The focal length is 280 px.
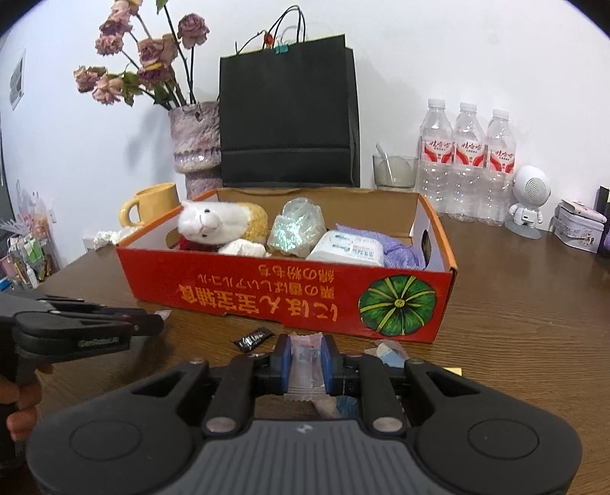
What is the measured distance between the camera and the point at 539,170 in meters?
0.36

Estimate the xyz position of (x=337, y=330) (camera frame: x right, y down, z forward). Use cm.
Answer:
(2.7, 4.7, 23.2)

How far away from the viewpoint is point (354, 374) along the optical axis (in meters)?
0.09

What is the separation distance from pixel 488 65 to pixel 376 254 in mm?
485

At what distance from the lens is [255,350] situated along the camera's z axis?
0.22 meters

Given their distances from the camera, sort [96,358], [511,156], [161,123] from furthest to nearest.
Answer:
[161,123], [511,156], [96,358]

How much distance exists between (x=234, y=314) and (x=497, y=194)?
1.615ft

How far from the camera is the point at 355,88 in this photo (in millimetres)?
438

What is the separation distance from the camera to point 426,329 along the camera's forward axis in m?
0.21

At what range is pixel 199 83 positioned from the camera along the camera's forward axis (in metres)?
0.54

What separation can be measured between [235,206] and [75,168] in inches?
43.02

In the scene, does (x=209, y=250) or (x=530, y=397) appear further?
(x=209, y=250)

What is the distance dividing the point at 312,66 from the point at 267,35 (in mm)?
140

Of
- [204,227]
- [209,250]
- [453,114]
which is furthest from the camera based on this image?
[453,114]

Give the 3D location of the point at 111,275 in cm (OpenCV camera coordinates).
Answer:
(-29.5, 0.1, 35.9)

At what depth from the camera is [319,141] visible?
0.43m

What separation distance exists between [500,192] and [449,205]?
109mm

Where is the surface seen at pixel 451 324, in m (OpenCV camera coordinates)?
(0.135, 0.046, 0.236)

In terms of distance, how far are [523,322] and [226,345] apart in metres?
0.29

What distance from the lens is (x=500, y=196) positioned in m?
0.42

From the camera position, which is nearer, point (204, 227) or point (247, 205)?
point (204, 227)

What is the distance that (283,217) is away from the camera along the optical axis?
0.34 meters

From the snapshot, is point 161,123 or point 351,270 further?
point 161,123
